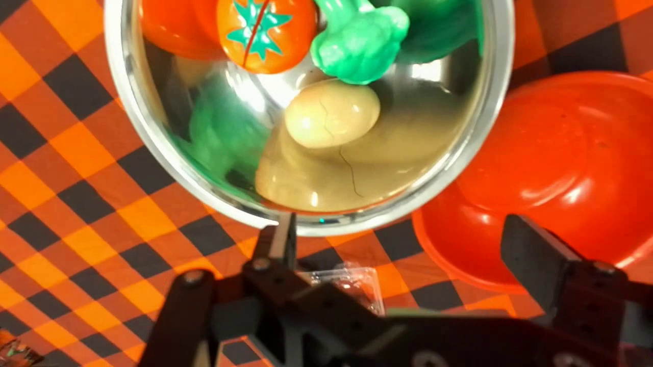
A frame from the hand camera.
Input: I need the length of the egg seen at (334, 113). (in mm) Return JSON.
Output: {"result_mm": 64}
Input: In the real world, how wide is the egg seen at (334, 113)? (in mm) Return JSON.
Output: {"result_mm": 43}
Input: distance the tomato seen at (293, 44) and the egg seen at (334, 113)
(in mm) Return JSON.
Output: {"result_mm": 48}
